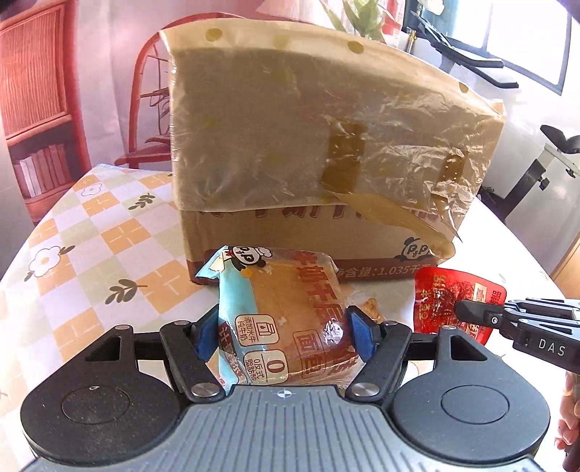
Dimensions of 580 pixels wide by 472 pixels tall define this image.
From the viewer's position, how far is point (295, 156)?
0.18 m

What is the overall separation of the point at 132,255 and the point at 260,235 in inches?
6.54

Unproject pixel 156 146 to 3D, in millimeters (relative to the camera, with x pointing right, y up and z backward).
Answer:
(-314, 244, -583)

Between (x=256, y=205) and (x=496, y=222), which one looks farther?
(x=496, y=222)

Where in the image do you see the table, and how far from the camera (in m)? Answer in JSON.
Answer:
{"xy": [91, 254], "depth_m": 0.267}

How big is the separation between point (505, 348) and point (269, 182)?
0.32 meters

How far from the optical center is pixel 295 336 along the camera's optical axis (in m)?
0.12

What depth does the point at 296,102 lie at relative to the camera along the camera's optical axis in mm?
153

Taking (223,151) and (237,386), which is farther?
(223,151)

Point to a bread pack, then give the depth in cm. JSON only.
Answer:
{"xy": [279, 312], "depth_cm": 12.7}

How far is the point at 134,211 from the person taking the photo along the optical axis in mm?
339

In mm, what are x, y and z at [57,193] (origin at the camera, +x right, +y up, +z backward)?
(-536, 123, -462)

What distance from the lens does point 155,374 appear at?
17.4cm

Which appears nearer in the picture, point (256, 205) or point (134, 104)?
point (256, 205)

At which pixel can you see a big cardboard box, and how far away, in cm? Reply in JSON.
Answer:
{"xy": [326, 153], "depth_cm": 17.9}

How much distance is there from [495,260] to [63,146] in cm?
87.5

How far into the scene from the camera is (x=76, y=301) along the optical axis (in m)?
0.22

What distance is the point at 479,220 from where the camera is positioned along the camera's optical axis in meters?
0.45

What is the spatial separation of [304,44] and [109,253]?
292 millimetres

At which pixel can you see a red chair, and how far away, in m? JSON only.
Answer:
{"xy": [134, 109], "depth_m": 0.488}

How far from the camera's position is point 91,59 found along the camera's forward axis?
34.6 cm

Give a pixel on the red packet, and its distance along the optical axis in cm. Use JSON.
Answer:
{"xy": [446, 301], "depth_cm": 19.3}
